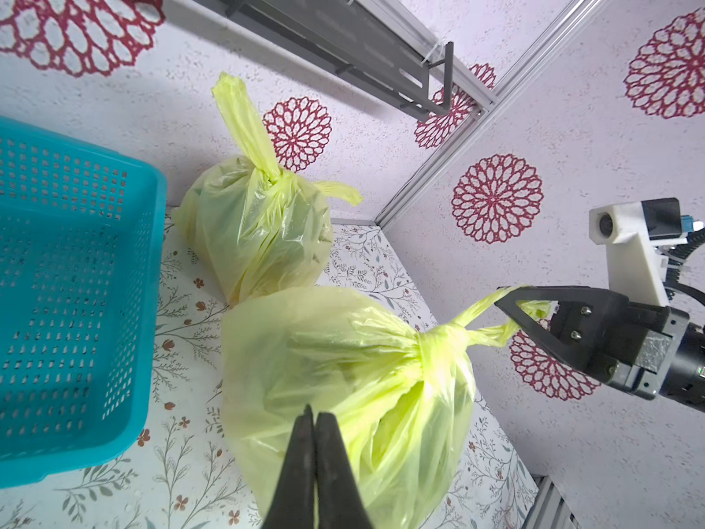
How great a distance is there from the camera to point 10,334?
0.283 meters

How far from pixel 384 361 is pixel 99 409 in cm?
33.7

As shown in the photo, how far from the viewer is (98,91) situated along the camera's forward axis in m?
0.332

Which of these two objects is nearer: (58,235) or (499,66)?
(58,235)

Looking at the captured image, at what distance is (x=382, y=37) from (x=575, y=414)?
821mm

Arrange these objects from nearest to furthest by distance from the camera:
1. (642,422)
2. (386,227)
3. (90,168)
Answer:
(90,168) < (642,422) < (386,227)

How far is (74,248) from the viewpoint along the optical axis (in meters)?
0.366

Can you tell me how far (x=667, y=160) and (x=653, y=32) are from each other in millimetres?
221

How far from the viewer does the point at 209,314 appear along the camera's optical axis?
0.430 meters

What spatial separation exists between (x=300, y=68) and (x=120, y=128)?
0.893ft

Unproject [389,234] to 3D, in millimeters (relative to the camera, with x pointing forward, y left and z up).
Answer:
(985, -115, 92)

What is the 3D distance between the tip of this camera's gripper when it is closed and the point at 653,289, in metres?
0.290

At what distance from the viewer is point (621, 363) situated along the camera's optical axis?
9.51 inches

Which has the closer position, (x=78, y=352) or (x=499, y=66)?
(x=78, y=352)

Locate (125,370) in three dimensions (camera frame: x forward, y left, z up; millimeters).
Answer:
(273, 226, -100)

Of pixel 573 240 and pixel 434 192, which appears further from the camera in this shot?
pixel 434 192

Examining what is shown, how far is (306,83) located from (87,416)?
0.514m

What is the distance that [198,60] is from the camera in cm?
36.6

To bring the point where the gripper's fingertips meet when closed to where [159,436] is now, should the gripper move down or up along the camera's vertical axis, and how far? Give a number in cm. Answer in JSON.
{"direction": "down", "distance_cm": 13.5}

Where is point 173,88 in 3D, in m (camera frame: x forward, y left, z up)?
(0.374, 0.243, 0.223)

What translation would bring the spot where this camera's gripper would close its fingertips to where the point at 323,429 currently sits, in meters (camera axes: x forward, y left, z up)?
(-0.012, -0.002, 0.006)

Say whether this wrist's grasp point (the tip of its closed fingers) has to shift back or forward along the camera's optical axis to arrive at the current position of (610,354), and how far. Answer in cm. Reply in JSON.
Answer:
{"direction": "forward", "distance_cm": 15.9}

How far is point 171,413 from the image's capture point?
0.337 meters

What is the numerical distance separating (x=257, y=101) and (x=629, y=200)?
724 millimetres

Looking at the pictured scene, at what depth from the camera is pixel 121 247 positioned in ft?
1.343

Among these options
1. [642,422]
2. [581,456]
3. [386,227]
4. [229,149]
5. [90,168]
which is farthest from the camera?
[386,227]

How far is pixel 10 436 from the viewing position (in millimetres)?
248
